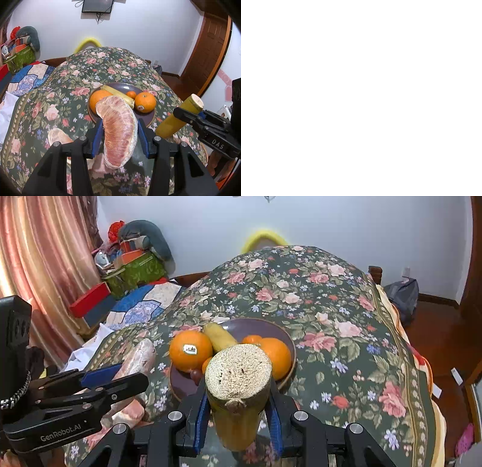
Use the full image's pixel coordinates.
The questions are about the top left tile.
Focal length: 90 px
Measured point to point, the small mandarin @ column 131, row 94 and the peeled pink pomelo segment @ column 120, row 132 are 0.18 meters apart.
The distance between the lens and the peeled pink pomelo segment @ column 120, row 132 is 0.10 meters.
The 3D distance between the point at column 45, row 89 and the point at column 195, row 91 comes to 2.25 meters.
